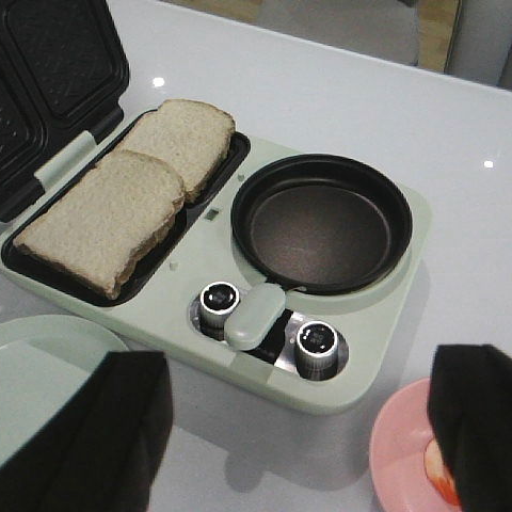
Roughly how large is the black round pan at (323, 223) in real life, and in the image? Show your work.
Actual span ≈ 16.1 cm
Edge pixels: (232, 224), (411, 224)
Span in the image = 411 − 232 = 179 px
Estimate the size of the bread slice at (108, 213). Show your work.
Actual span ≈ 13.4 cm
Edge pixels: (63, 271), (153, 157)
Span in the image = √((153 − 63)² + (271 − 157)²) = 145 px
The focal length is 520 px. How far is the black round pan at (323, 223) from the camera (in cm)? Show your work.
Depth = focal length × actual span / span in the image = 520 × 16.1 / 179 = 46.8 cm
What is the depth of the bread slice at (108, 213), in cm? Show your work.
Depth = focal length × actual span / span in the image = 520 × 13.4 / 145 = 48.1 cm
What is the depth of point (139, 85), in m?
0.728
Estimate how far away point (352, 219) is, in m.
0.503
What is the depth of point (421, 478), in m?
0.398
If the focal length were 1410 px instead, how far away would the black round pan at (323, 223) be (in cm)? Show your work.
Depth = focal length × actual span / span in the image = 1410 × 16.1 / 179 = 126.8 cm
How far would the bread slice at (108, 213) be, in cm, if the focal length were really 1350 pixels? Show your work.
Depth = focal length × actual span / span in the image = 1350 × 13.4 / 145 = 124.8 cm
